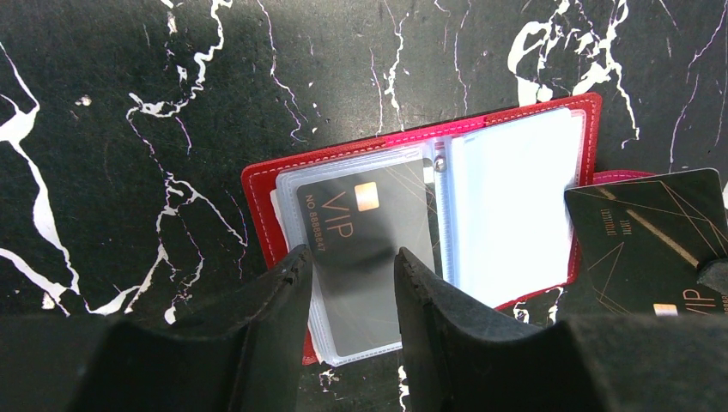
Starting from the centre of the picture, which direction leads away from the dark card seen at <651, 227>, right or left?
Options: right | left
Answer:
left
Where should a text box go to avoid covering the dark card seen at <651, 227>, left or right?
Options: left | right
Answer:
left
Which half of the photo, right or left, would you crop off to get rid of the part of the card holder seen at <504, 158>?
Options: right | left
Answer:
right
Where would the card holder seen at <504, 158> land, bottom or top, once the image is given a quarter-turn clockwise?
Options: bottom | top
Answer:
bottom
